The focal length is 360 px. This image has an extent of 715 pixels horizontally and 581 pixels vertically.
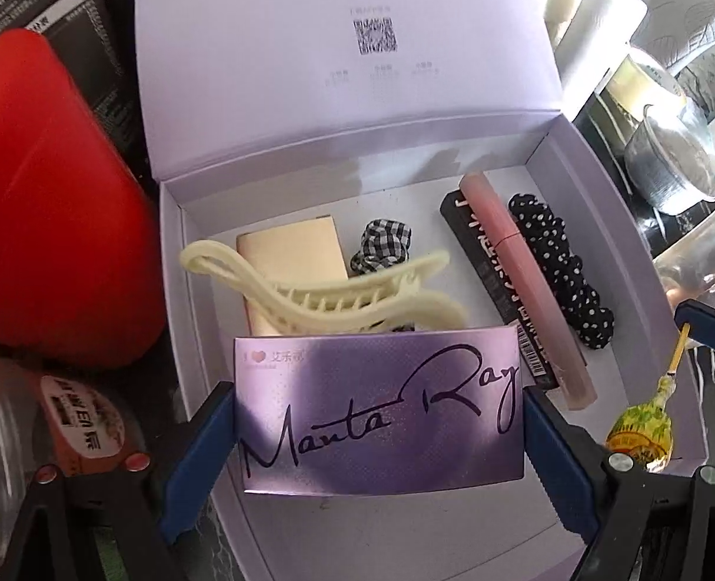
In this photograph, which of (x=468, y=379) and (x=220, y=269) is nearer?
(x=468, y=379)

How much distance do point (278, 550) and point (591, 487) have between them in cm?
13.4

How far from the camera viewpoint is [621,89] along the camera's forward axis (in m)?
0.260

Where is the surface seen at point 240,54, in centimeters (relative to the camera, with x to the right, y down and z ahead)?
(-5.3, -10.3, 12.9)

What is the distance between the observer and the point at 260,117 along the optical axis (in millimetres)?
139

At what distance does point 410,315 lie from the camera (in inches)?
5.09

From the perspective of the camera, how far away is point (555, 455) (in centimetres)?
7.8

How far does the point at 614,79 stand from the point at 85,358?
48.9 centimetres

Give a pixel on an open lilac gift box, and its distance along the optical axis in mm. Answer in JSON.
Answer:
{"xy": [173, 264], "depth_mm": 132}

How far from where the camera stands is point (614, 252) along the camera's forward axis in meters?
0.166

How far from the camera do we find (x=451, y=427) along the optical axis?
0.099 meters

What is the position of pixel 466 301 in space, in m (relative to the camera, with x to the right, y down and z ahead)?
(0.058, 0.006, 0.186)

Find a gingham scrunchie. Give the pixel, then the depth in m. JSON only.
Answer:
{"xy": [383, 241], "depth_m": 0.165}

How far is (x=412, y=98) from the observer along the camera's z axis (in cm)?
15.0

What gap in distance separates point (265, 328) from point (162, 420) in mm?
89

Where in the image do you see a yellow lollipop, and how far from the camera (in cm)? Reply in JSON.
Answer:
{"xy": [639, 432], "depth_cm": 8.6}

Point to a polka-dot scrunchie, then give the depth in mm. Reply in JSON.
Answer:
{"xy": [566, 270], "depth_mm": 174}

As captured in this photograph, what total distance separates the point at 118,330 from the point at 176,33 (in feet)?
0.448

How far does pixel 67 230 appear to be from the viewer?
8.9cm

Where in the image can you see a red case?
[19, 193]

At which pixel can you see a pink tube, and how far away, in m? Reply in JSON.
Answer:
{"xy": [525, 288], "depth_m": 0.161}

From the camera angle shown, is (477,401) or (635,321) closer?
(477,401)

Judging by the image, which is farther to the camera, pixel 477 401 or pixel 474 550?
pixel 474 550
